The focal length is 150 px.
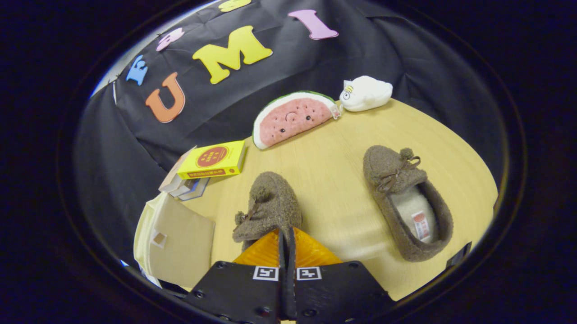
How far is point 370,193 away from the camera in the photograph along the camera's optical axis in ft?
0.762

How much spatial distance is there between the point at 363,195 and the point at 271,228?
0.182 meters

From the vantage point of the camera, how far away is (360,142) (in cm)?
33.7

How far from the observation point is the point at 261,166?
0.448m

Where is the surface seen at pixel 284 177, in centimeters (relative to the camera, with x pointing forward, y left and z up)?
(37.0, 2.1, -3.8)

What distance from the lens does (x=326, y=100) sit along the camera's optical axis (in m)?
0.423

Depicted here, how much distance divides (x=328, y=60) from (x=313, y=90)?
225 millimetres

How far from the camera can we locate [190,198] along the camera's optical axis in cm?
49.1

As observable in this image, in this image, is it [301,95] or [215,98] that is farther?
[215,98]

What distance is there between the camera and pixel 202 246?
239 millimetres

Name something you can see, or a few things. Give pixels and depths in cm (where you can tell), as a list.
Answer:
- table [333,170]: 31.5 cm
- beige storage box [180,238]

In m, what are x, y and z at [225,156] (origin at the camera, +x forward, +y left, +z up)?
(0.487, 0.243, 0.032)

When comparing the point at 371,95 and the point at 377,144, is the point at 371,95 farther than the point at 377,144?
Yes

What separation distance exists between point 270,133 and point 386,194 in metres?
0.386

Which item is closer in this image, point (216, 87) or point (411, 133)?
point (411, 133)

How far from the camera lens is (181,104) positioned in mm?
582

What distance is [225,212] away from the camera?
35.6 cm

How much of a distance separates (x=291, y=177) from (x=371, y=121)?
0.309m
